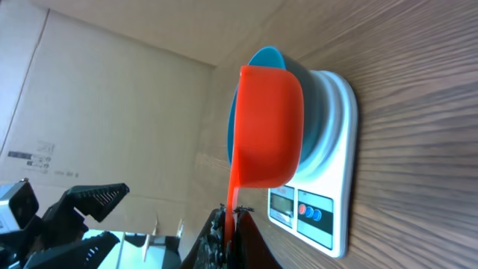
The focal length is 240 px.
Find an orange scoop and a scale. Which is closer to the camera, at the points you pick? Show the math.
Orange scoop: pixel (269, 104), depth: about 9.8 cm
Scale: pixel (308, 204), depth: about 30.0 cm
Depths: 9.8 < 30.0
Answer: orange scoop
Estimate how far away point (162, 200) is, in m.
1.050
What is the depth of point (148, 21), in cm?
74.6
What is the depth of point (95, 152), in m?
0.949
